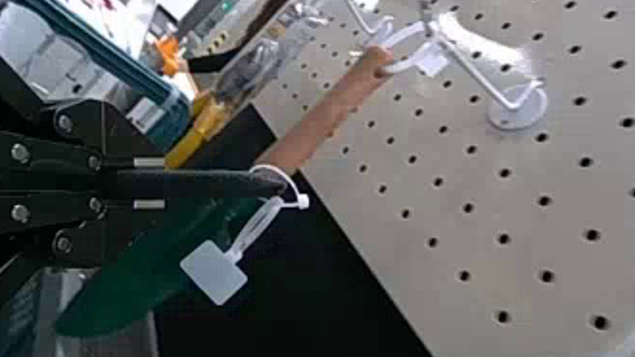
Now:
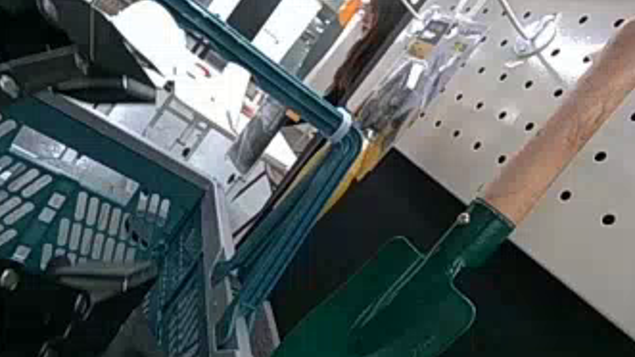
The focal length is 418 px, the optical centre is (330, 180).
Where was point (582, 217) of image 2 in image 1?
[368, 186]
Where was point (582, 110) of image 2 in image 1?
[330, 107]
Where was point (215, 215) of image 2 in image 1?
hidden
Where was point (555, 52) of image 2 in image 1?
hidden
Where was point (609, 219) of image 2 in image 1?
[383, 189]
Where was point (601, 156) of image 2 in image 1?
[392, 140]
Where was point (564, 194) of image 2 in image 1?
[362, 167]
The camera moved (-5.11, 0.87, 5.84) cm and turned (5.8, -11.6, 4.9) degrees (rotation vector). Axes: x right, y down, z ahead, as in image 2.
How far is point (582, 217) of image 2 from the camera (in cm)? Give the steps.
Match in image 1: (368, 186)
Lens distortion: small
Without the rotation = (368, 186) rotated by (-5.8, 11.6, -4.9) degrees = (459, 223)
Shift in x = 459 - 582 = -123 px
Pixels from centre = 459 - 330 = 129 px
Depth = (focal length * move right - pixels from centre * move ahead) / shift = (418 * (-5.11) - 129 * 5.84) / (-123) = (-2135.98 - 753.36) / (-123) = -2889.34 / (-123) = 23.5 cm
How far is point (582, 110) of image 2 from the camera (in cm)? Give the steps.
Match in image 1: (330, 107)
Lens distortion: small
Without the rotation = (330, 107) rotated by (-5.8, 11.6, -4.9) degrees = (411, 146)
Shift in x = 411 - 582 = -171 px
Pixels from centre = 411 - 330 = 81 px
Depth = (focal length * move right - pixels from centre * move ahead) / shift = (418 * (-5.11) - 81 * 5.84) / (-171) = (-2135.98 - 473.04) / (-171) = -2609.02 / (-171) = 15.3 cm
